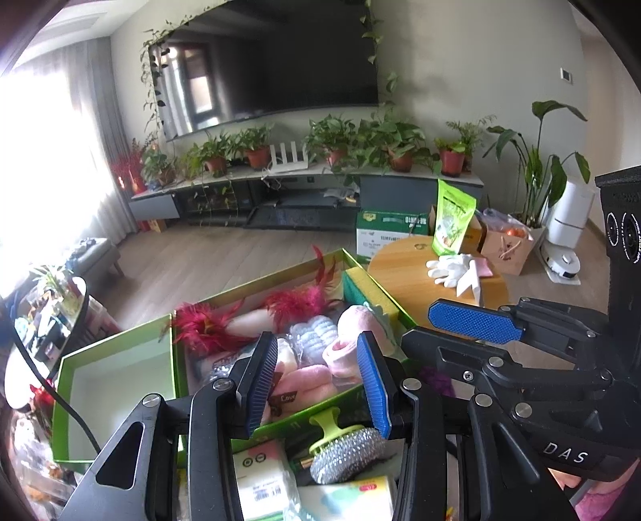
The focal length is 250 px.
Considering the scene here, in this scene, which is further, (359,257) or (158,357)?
(359,257)

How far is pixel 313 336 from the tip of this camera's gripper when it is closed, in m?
0.163

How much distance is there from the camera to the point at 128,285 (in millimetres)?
1394

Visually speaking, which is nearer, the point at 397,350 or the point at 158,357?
the point at 397,350

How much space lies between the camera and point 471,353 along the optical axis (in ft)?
0.287

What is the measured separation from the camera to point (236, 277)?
4.338 ft

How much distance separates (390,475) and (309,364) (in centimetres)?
14.6

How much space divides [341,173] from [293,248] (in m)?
0.522

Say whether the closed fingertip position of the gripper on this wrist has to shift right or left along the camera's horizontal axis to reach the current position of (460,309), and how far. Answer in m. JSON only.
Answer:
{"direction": "right", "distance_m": 0.081}

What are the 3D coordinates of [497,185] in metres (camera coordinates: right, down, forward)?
(1.096, -0.541, 1.155)

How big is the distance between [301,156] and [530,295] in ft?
5.088

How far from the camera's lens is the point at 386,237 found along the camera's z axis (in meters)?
1.129

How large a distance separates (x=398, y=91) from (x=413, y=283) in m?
1.168

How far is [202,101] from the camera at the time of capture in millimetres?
1281

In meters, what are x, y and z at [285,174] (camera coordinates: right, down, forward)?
(-0.190, -0.566, 1.323)

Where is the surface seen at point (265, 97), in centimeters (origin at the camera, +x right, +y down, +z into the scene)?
(-32.5, -107.4, 119.7)

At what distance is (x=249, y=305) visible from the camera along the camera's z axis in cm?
33.9

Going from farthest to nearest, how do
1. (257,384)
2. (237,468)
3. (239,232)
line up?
(239,232) → (237,468) → (257,384)

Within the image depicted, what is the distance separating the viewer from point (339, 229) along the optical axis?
4.275ft

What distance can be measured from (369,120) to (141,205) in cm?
198.5

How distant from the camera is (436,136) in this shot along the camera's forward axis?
114.6 cm

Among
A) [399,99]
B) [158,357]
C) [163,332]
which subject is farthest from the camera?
[399,99]

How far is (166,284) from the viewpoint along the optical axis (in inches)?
53.16

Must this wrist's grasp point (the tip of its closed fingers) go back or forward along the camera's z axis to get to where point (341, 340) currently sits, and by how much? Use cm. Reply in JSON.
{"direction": "forward", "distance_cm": 11.8}

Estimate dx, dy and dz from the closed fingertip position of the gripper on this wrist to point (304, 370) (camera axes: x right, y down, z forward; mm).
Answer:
(-14, 60, 100)

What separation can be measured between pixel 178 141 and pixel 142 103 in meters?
0.607

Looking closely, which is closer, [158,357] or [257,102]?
[158,357]
